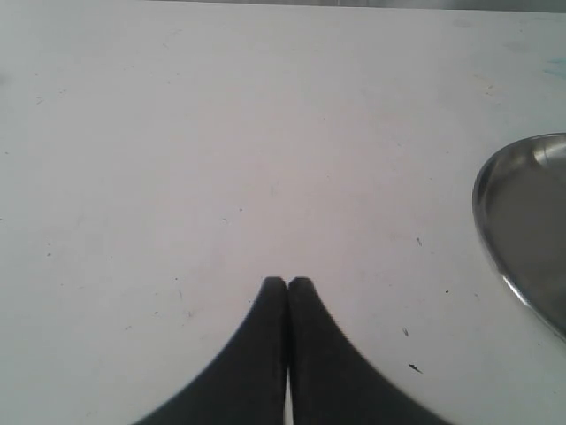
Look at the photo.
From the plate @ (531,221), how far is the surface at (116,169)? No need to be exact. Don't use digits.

Thirteen inches.

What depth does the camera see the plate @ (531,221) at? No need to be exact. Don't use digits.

Thirteen inches.

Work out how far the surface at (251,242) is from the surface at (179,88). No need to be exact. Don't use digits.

Nine inches.

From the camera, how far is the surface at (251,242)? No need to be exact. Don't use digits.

Twelve inches.

